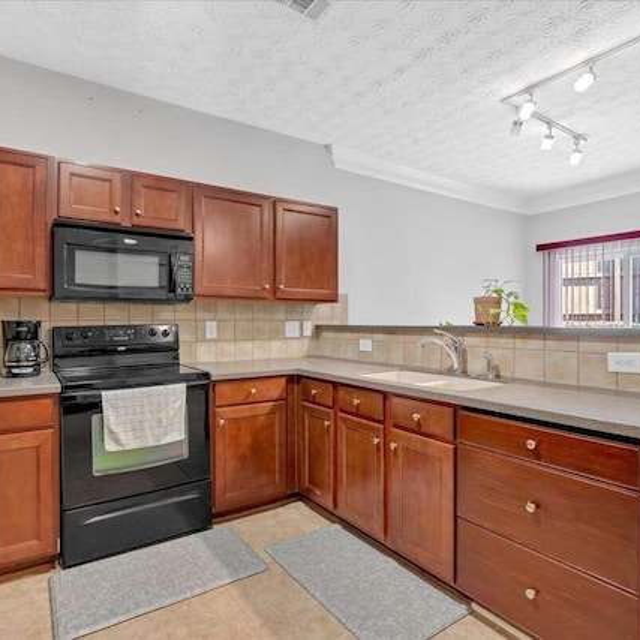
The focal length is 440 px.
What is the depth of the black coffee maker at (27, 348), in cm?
231.2
